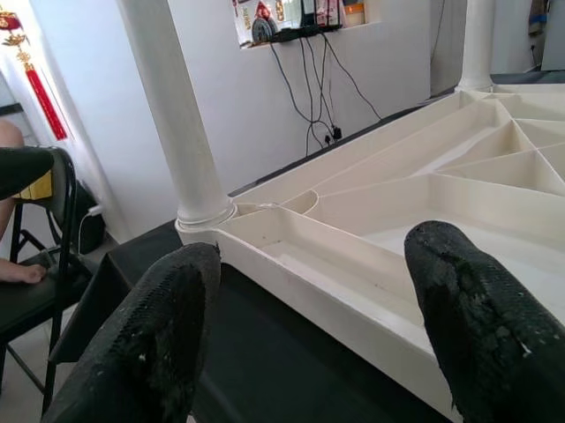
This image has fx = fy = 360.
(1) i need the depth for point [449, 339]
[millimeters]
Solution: approximately 74 millimeters
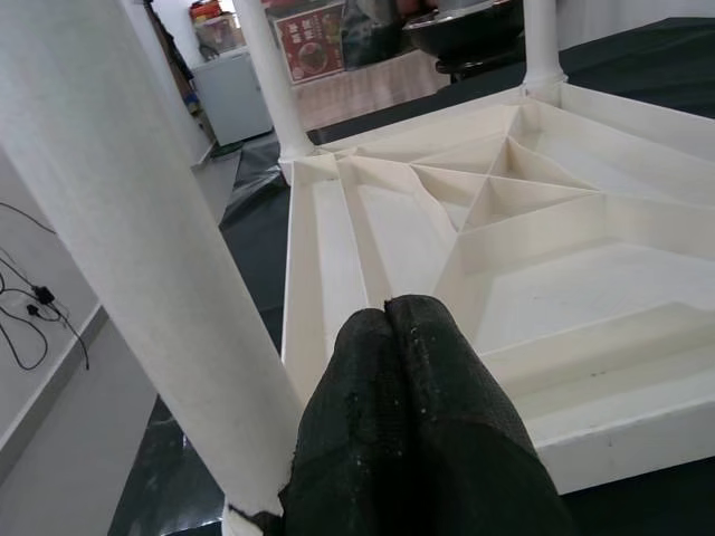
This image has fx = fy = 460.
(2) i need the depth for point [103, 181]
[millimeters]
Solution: approximately 79 millimeters
